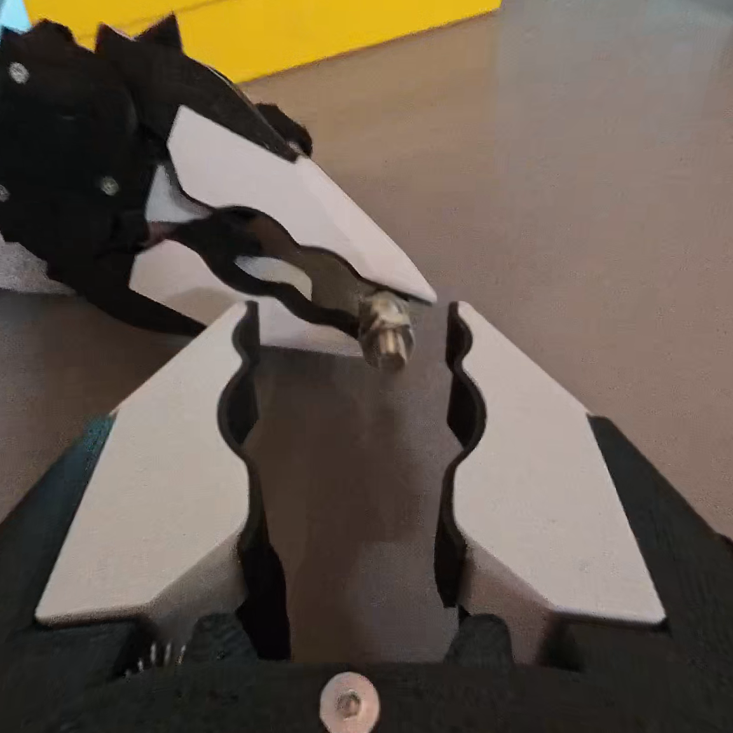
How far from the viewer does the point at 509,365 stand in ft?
0.351

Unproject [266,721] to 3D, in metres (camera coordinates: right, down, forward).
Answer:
(-0.010, 0.034, 0.050)

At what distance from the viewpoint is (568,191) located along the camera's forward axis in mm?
243

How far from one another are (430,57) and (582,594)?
1.119ft

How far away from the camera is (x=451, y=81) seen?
0.303 metres

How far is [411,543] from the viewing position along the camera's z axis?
0.164 meters

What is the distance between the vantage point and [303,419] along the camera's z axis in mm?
192

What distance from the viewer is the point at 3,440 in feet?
0.660

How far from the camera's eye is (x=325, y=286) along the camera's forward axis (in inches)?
9.05

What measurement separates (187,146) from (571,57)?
257 millimetres

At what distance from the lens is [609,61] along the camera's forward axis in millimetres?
296

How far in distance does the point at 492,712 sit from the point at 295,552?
0.124 metres

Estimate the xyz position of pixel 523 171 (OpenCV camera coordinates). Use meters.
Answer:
(0.078, -0.098, 0.254)

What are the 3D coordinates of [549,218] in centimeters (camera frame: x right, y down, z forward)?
(8.3, -6.8, 23.4)

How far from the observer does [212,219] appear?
19.7 centimetres

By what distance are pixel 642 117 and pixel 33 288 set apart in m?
0.315
